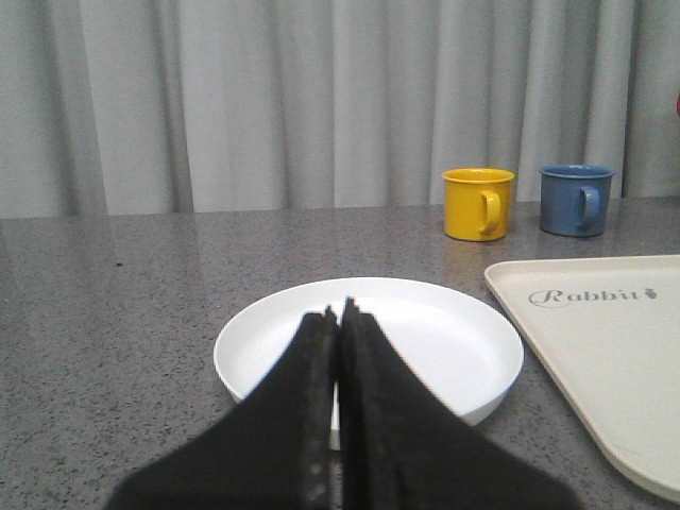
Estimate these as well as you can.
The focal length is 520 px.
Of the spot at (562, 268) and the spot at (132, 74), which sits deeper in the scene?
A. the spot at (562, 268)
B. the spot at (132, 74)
B
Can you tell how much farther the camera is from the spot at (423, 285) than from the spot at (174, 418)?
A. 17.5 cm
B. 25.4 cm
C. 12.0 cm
C
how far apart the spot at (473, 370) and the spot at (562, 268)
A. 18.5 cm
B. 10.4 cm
A
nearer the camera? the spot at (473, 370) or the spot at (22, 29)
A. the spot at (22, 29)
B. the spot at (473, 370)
B
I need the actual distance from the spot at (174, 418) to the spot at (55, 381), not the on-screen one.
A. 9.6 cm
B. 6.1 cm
A
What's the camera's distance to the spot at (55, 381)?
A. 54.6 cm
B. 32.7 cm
B
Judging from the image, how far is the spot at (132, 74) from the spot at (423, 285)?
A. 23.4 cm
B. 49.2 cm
B
